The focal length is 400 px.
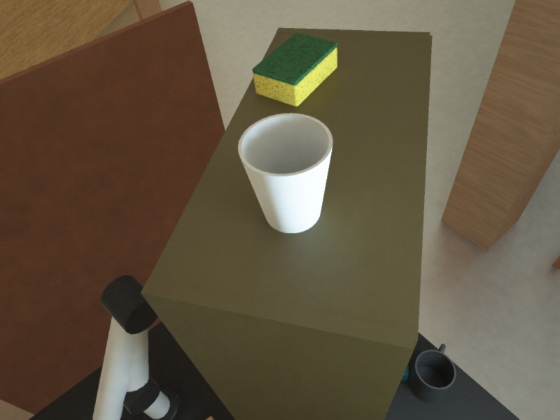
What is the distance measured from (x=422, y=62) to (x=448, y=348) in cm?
158.7

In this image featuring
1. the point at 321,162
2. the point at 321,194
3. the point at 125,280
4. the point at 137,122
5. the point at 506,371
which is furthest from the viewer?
the point at 506,371

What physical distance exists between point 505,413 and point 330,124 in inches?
29.79

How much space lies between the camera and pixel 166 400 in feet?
2.878

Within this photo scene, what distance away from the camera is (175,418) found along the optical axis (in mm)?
885

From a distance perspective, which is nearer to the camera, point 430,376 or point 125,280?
point 125,280

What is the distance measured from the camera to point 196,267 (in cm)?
38.6

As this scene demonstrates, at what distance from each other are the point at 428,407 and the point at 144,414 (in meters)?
0.615

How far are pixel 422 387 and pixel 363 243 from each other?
593 mm

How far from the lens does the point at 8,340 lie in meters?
1.172

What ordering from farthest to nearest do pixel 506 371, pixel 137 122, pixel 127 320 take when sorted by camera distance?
pixel 506 371 → pixel 137 122 → pixel 127 320

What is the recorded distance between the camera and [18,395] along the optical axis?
1324mm

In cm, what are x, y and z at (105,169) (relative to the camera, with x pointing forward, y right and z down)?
(106.6, -46.1, -10.8)

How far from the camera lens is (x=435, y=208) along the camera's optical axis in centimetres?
231.6

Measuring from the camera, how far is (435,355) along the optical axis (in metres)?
0.864

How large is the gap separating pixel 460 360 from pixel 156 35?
1730mm

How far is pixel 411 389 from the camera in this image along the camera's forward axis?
88.9cm

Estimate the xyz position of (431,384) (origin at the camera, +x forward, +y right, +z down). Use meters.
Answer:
(0.894, 0.336, 0.387)

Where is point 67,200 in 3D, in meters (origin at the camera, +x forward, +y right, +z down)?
(1.045, -0.550, -0.024)

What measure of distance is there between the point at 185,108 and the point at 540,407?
177.1cm

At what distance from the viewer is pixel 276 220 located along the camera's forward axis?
0.387 metres

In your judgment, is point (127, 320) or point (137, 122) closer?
point (127, 320)

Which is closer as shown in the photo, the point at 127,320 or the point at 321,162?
the point at 321,162
